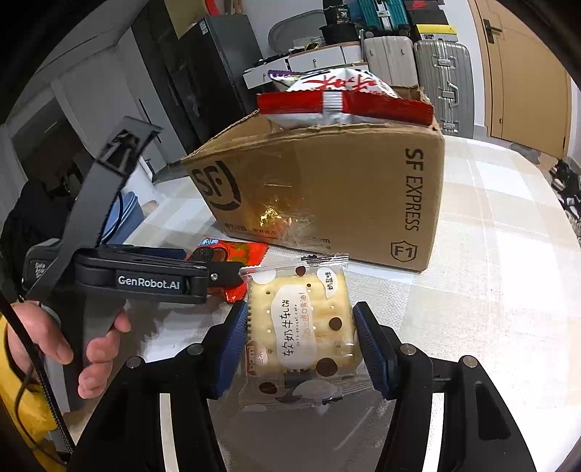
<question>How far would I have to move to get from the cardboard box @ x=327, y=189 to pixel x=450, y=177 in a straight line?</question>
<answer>about 19.8cm</answer>
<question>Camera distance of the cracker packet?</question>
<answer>about 10.8cm</answer>
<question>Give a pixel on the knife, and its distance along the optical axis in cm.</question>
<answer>not found</answer>
